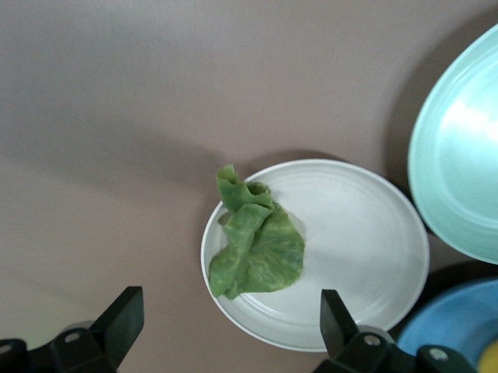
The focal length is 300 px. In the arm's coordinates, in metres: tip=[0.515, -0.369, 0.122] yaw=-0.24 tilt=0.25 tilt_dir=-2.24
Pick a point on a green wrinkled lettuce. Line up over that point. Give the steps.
Green wrinkled lettuce: pixel (257, 245)
Spot straight below the gripper: (251, 228)
Gap right in the image ≈ 0.002 m
Gap up in the image ≈ -0.026 m
Image right, in the arm's axes = (cos(yaw), sin(yaw)) = (cos(-0.24), sin(-0.24)) = (0.971, -0.238)
Image up, in the arm's axes = (-sin(yaw), cos(yaw)) = (0.238, 0.971)
Move = gap right × image right + gap up × image up = 0.002 × (0.971, -0.238) + (-0.026) × (0.238, 0.971) = (-0.004, -0.026) m
Target = tip + move = (0.515, -0.369) + (-0.004, -0.026) = (0.511, -0.395) m
Distance to move = √((-0.004)² + (-0.026)²) = 0.026 m
Lined up already (within 0.02 m)? 0.026 ≥ 0.02, so no
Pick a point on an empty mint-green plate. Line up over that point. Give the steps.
Empty mint-green plate: pixel (468, 155)
Spot straight below the gripper: (251, 228)
Gap right in the image ≈ 0.172 m
Gap up in the image ≈ 0.060 m
Image right, in the arm's axes = (cos(yaw), sin(yaw)) = (cos(-0.24), sin(-0.24)) = (0.971, -0.238)
Image up, in the arm's axes = (-sin(yaw), cos(yaw)) = (0.238, 0.971)
Move = gap right × image right + gap up × image up = 0.172 × (0.971, -0.238) + 0.060 × (0.238, 0.971) = (0.181, 0.017) m
Target = tip + move = (0.515, -0.369) + (0.181, 0.017) = (0.696, -0.352) m
Distance to move = √(0.181² + 0.017²) = 0.182 m
Lined up already (within 0.02 m)? 0.182 ≥ 0.02, so no
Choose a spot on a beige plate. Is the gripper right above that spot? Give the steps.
Beige plate: pixel (357, 249)
Spot straight below the gripper: (251, 228)
Gap right in the image ≈ 0.095 m
Gap up in the image ≈ -0.030 m
Image right, in the arm's axes = (cos(yaw), sin(yaw)) = (cos(-0.24), sin(-0.24)) = (0.971, -0.238)
Image up, in the arm's axes = (-sin(yaw), cos(yaw)) = (0.238, 0.971)
Move = gap right × image right + gap up × image up = 0.095 × (0.971, -0.238) + (-0.030) × (0.238, 0.971) = (0.085, -0.052) m
Target = tip + move = (0.515, -0.369) + (0.085, -0.052) = (0.600, -0.421) m
Distance to move = √(0.085² + (-0.052)²) = 0.100 m
Lined up (within 0.02 m)? 0.100 ≥ 0.02, so no
